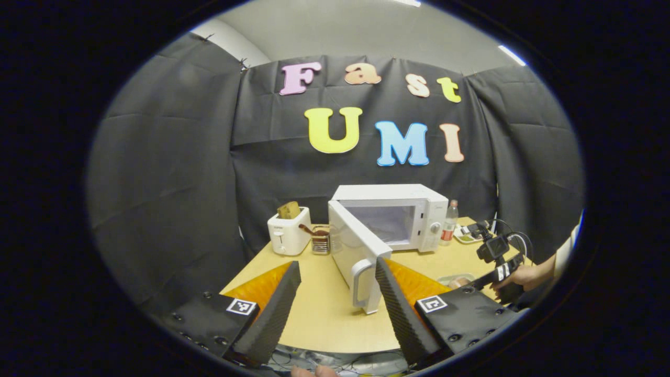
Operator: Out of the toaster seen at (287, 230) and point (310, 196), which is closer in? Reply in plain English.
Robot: The toaster seen at (287, 230), it seems.
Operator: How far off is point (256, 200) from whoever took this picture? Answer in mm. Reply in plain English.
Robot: About 1010 mm from the camera.
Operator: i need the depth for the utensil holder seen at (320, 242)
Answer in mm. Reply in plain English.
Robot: I'd say 652 mm.
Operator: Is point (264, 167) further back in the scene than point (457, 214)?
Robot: Yes
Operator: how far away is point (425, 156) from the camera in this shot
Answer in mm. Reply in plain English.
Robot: Its depth is about 1011 mm.
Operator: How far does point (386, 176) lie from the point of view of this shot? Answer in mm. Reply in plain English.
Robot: That's 1046 mm.
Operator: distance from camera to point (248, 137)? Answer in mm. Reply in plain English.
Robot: Roughly 926 mm.
